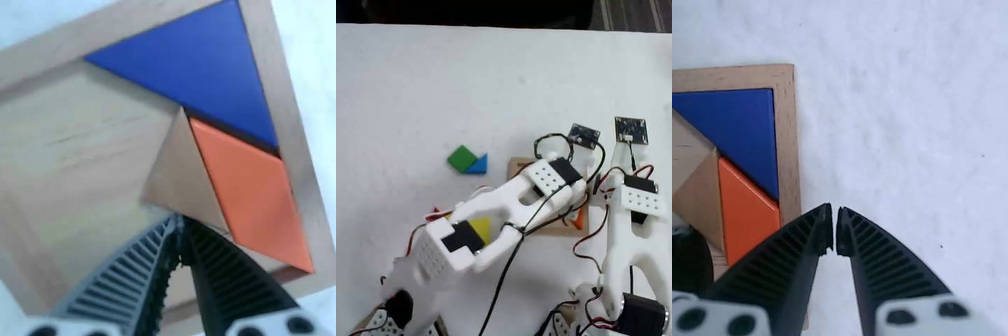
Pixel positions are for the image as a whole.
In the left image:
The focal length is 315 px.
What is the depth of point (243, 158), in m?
0.104
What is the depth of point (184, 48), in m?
0.095
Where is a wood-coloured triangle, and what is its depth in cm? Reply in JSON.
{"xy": [181, 181], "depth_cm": 10.6}
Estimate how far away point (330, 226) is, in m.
0.124
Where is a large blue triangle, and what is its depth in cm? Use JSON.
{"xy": [201, 63], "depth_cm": 9.6}
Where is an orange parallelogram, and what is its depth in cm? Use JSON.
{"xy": [254, 196], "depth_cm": 10.9}
